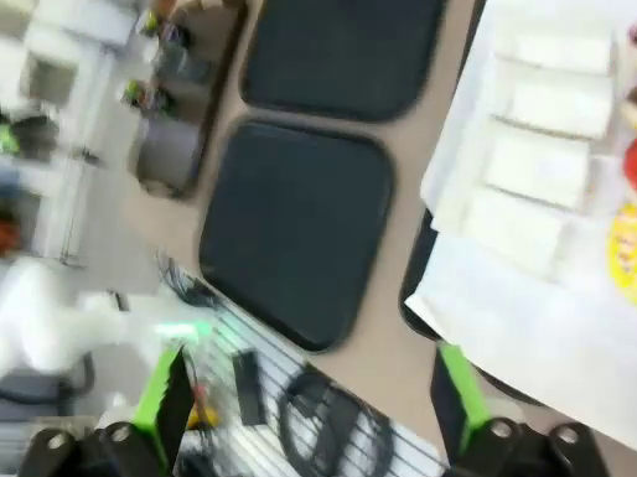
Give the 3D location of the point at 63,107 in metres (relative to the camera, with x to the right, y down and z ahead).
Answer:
(-2.139, -1.102, 3.242)

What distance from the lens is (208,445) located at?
0.885m

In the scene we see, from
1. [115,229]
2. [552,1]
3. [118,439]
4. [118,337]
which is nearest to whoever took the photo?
[118,439]

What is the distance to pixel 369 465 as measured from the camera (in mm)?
627

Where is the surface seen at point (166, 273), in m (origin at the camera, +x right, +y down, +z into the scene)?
(-0.349, 0.081, 0.992)

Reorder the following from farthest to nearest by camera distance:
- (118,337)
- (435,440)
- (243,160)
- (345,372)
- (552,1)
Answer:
1. (118,337)
2. (243,160)
3. (345,372)
4. (435,440)
5. (552,1)

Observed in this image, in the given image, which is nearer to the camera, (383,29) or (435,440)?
(435,440)

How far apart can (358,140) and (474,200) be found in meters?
0.185

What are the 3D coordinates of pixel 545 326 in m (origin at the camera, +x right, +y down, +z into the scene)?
(0.192, 0.075, 0.342)

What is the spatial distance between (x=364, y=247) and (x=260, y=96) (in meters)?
0.313

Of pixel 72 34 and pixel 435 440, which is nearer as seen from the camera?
pixel 435 440

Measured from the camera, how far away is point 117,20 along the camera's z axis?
3303 millimetres

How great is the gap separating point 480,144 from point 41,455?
0.380 metres

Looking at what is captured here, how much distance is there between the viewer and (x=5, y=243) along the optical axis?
2988 mm

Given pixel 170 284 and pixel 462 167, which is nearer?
pixel 462 167

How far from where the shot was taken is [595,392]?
0.971 feet

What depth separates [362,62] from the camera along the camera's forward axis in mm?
524

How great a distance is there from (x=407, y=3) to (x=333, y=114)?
0.554ft

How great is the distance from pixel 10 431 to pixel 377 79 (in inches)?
148.12

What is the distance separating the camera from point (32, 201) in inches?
125.20

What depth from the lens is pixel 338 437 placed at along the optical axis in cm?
65.9

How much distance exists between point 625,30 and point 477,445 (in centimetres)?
39.9

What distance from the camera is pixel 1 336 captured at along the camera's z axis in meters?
0.627
